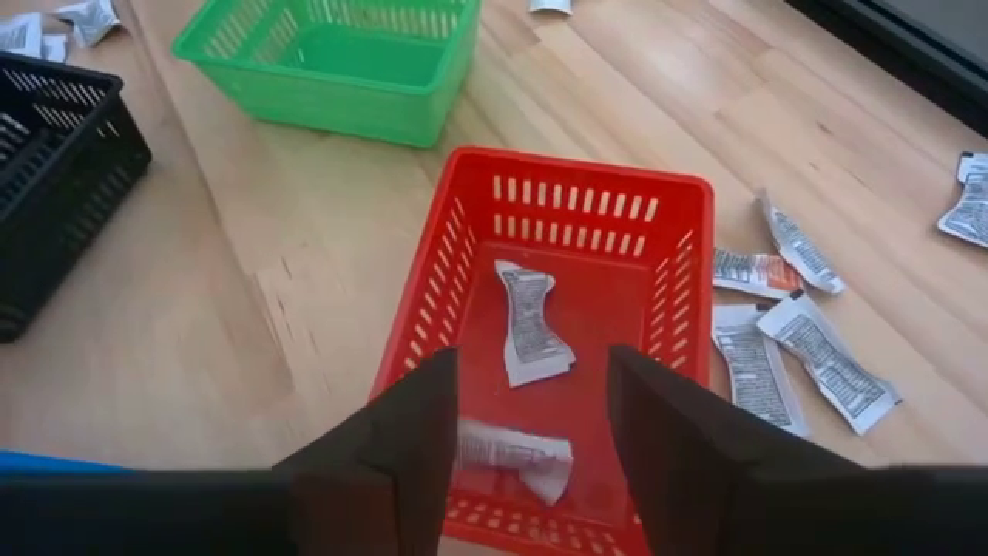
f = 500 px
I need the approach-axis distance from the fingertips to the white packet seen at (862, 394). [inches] ~3.6 inches.
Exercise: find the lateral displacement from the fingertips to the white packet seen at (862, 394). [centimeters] Right: 15.2 centimeters.
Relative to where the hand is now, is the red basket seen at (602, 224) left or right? Right.
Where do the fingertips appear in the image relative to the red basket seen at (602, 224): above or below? Below.
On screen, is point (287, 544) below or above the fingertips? Below.
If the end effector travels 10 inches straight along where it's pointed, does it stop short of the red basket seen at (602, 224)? No.
